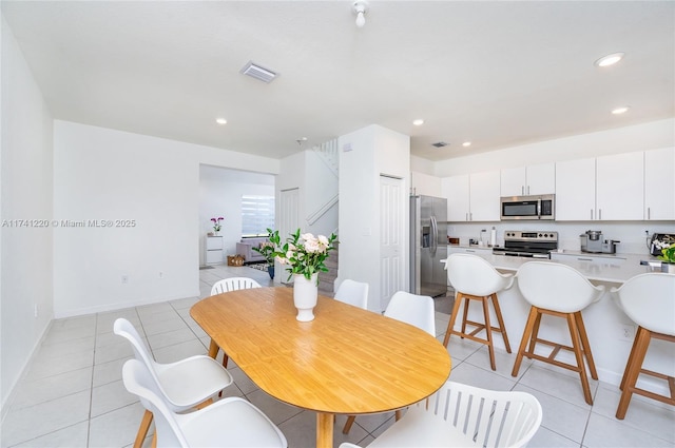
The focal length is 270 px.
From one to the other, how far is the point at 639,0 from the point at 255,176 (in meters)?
7.60

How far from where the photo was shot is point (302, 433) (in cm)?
163

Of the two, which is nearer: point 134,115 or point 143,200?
point 134,115

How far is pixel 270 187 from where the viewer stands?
32.0 ft

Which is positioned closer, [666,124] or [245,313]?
[245,313]

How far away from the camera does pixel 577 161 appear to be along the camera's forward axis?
12.7 feet

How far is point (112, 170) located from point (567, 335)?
5.85 metres

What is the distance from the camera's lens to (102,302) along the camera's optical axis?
12.7 feet

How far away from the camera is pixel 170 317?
360 centimetres

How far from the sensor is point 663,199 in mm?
3279

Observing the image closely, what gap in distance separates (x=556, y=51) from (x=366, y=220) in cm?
251

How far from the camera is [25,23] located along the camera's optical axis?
1868 millimetres

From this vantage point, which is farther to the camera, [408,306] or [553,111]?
[553,111]

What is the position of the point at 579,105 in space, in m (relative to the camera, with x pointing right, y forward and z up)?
(2.78, 3.09, 1.36)

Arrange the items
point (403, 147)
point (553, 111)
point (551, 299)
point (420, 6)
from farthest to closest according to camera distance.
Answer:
1. point (403, 147)
2. point (553, 111)
3. point (551, 299)
4. point (420, 6)

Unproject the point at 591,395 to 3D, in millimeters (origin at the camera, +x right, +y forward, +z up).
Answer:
(1860, 1970, -1261)

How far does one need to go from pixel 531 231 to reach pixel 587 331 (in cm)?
263

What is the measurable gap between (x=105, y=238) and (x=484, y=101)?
535cm

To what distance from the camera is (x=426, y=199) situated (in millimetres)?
4465

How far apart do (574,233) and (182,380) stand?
5297 mm

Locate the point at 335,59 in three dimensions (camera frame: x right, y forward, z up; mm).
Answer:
(-13, 2234, 1369)

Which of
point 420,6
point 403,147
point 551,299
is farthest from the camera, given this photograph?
point 403,147

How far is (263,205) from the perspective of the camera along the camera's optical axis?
32.2 feet
